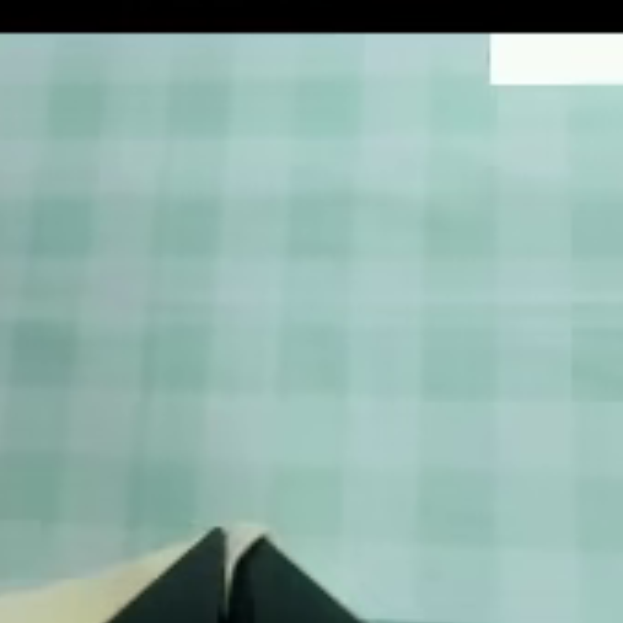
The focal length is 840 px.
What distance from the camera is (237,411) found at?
49.9 cm

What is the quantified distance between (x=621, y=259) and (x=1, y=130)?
0.398m

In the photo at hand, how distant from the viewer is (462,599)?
45.4 cm

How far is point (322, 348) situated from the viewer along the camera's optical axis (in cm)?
50.9

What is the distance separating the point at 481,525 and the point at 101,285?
0.269 meters

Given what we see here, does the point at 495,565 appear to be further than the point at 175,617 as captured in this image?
Yes

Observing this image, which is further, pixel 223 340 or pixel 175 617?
pixel 223 340

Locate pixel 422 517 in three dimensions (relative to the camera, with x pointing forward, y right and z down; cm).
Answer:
(47.0, 6.2, 11.5)

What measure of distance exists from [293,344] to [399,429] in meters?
0.081

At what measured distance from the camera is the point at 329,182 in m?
0.540

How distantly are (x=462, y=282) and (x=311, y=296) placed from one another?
0.293 feet

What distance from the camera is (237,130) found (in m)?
0.556

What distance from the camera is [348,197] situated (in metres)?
0.536

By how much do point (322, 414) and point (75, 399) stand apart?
15.1 centimetres

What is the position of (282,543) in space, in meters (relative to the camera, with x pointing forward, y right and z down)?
(0.470, -0.016, 0.131)

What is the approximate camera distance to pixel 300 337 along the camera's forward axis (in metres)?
0.512

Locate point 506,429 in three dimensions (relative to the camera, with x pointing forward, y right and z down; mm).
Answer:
(485, 109, 67)

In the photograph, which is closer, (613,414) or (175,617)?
(175,617)

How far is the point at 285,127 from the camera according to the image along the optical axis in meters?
0.555

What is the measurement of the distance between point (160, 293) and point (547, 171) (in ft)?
0.799

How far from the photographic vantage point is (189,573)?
0.159 metres
